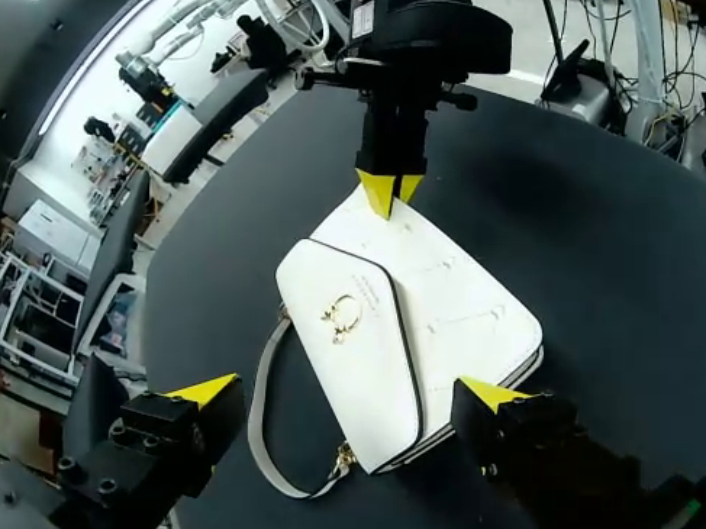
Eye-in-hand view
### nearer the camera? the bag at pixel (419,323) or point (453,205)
bag at pixel (419,323)

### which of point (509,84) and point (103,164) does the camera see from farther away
point (103,164)

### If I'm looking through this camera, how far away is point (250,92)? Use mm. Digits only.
1232

